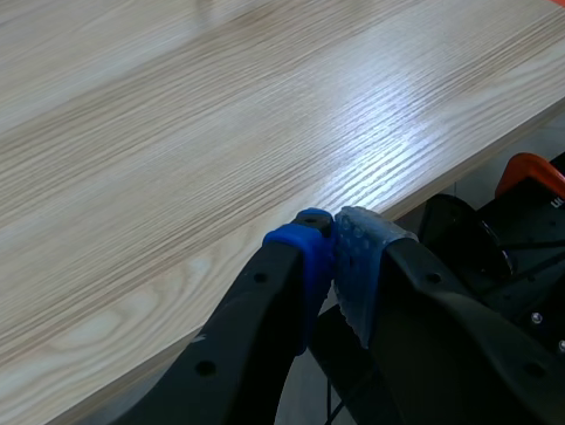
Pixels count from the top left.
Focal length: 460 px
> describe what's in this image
A black gripper with blue and translucent fingertip covers is over the edge of a light wood-grain tabletop, with black hardware and cables below at the right.
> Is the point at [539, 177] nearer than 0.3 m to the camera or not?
no
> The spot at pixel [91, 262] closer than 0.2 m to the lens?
no
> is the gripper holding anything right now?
No, its fingertips look closed together with no object visible between them.
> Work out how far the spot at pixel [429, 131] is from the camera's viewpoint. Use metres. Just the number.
0.259
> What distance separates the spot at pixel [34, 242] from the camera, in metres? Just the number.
0.263
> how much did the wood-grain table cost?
Can't tell from the photo.
